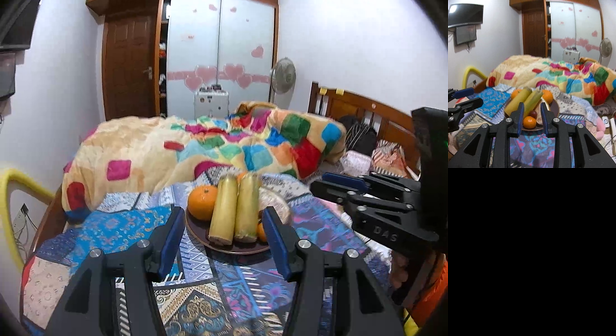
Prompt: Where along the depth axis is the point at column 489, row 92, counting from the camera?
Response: Around 39.5 centimeters.

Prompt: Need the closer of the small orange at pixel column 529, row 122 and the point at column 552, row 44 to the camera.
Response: It's the small orange at pixel column 529, row 122.

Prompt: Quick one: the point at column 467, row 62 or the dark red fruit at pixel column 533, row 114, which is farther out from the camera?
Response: The point at column 467, row 62 is further away.

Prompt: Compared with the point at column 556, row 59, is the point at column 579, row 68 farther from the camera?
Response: No

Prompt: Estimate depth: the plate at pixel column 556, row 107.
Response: Roughly 26.9 centimeters.

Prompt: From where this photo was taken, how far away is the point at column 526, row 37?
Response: I'd estimate 242.2 centimeters.

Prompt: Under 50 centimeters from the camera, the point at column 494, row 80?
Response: No

